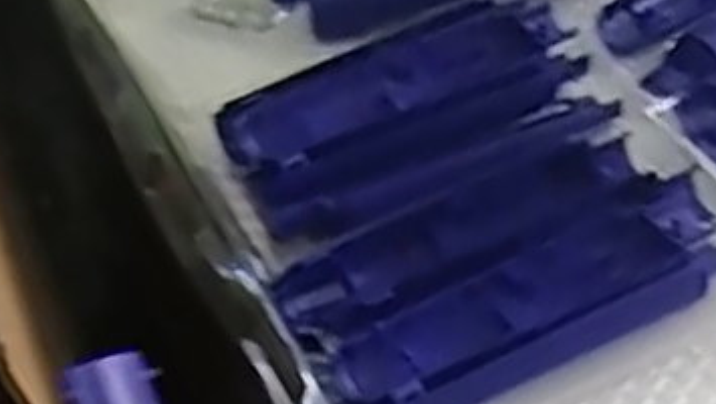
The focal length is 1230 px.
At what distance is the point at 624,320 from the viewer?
48.1 cm

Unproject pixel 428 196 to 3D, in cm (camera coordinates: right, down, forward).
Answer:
(3.0, -0.2, 52.8)

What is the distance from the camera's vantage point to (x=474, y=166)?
21.25 inches

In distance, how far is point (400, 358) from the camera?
0.470 metres

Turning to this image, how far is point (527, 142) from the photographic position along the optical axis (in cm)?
54.8

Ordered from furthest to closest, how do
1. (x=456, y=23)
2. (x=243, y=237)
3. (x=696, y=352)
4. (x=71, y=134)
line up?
(x=71, y=134), (x=456, y=23), (x=243, y=237), (x=696, y=352)

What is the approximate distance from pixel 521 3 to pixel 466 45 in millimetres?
38

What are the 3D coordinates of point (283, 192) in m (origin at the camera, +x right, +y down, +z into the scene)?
(-0.032, -0.004, 0.535)

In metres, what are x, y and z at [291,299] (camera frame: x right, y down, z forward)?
(-0.027, 0.040, 0.506)

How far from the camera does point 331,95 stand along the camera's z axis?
0.563m

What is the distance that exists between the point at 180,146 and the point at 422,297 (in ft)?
0.507

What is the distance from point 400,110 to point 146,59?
0.435 ft

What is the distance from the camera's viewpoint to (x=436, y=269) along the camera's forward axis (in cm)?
49.7

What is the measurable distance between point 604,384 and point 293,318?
0.421ft

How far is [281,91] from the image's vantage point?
56.3 centimetres

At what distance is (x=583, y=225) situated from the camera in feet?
1.668

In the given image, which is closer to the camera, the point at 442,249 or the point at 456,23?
the point at 442,249

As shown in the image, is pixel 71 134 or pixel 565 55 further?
pixel 71 134

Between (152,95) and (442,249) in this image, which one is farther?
(152,95)

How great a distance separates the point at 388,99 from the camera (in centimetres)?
56.5

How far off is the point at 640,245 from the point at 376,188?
11.5 cm

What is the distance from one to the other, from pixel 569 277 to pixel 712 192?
8.1cm

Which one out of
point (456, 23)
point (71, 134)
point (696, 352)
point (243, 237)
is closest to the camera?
point (696, 352)
